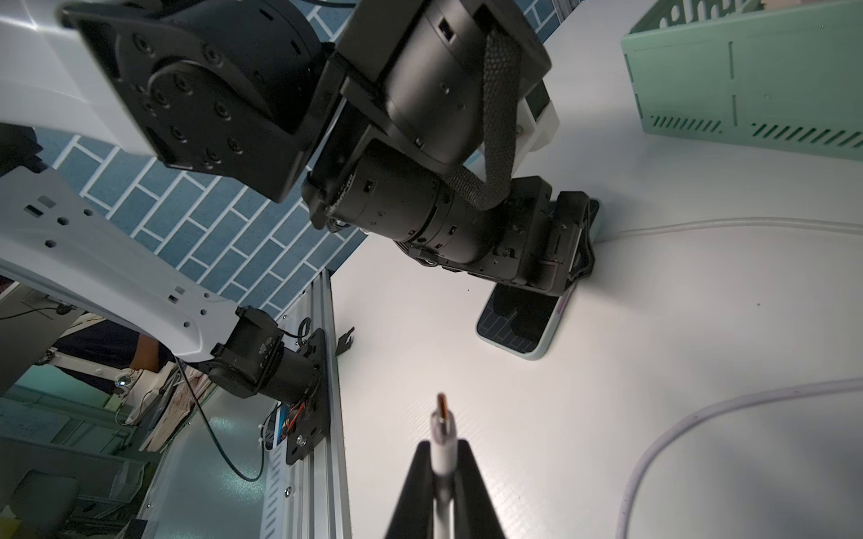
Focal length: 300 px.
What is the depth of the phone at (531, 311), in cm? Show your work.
Physical size ≈ 6.9 cm
Edge pixels: (490, 293), (558, 324)
Size in pixels = sqrt((558 - 490)^2 + (324 - 293)^2) = 75 px
Depth = focal length * physical size / size in pixels = 300 * 6.9 / 75 = 27.6 cm
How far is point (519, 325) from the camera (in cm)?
25.7
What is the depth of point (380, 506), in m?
0.27
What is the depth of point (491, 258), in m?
0.20
